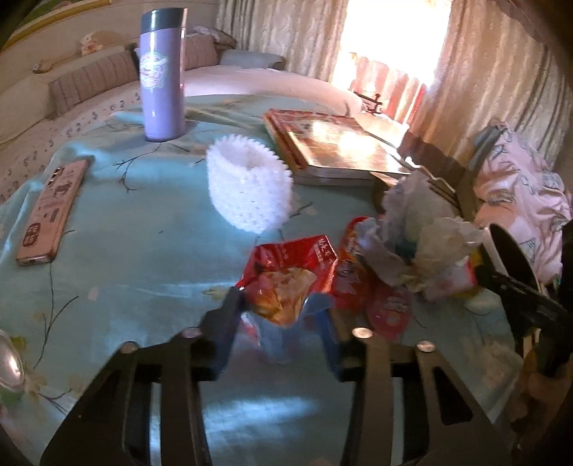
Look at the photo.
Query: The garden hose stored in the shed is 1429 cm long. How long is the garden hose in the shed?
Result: 1429 cm
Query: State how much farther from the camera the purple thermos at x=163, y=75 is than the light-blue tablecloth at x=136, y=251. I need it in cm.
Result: 4.4 centimeters
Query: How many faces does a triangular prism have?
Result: A triangular prism has five faces.
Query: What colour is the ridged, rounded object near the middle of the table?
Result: The ridged object is white.
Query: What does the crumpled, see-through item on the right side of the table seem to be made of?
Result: It seems to be made of thin plastic.
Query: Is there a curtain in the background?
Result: Yes, there is a curtain in the background.
